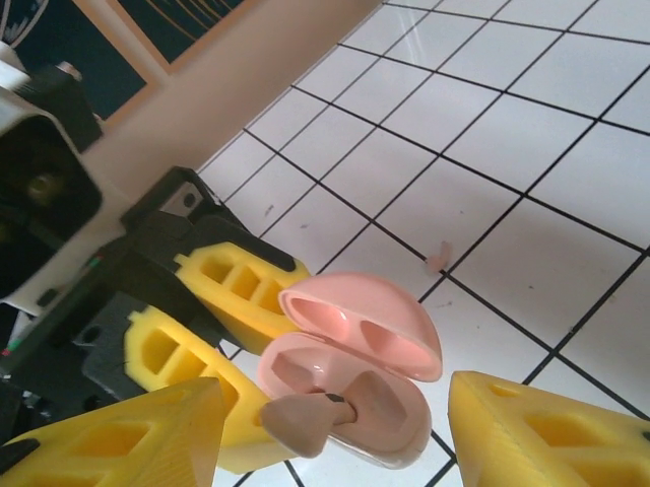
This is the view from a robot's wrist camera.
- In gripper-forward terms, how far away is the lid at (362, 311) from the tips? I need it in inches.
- 0.5in
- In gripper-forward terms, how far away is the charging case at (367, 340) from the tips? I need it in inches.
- 0.6in
